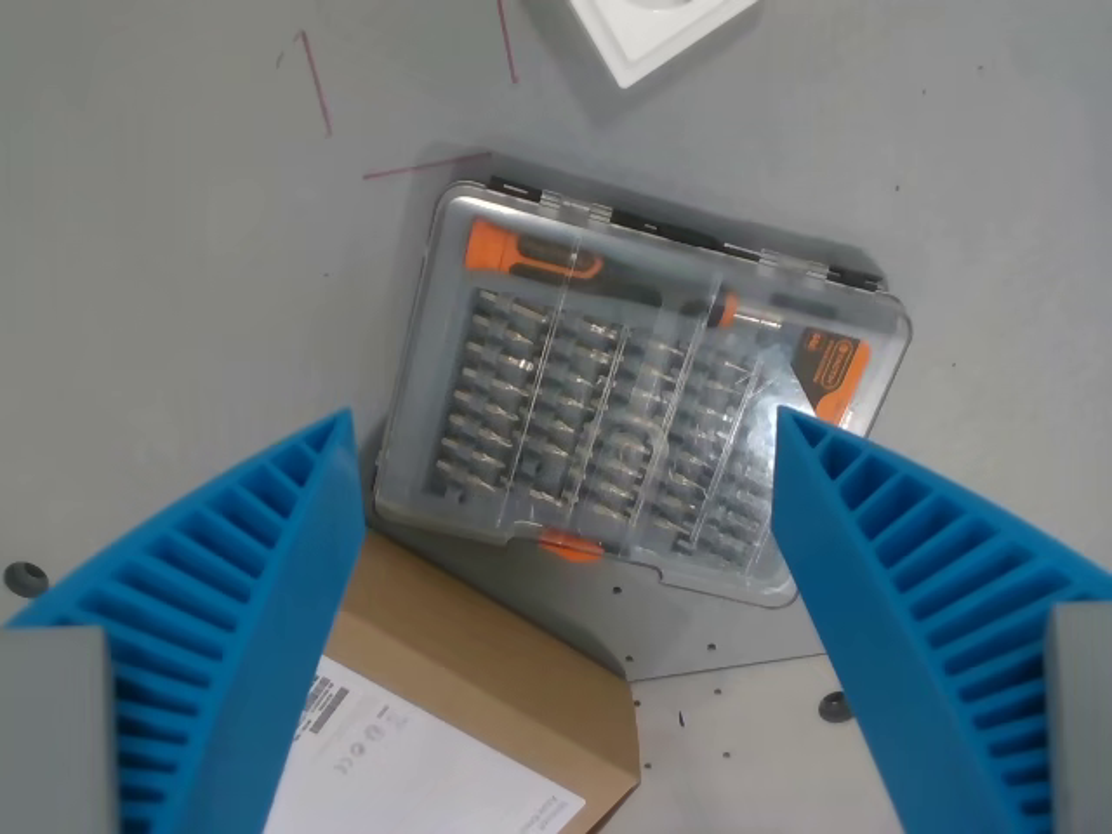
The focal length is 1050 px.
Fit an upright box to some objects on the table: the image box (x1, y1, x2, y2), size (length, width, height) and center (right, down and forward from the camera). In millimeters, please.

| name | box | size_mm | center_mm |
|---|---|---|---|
| clear plastic screwdriver set | [375, 182, 910, 606] | [168, 136, 26] | [27, -5, 393] |

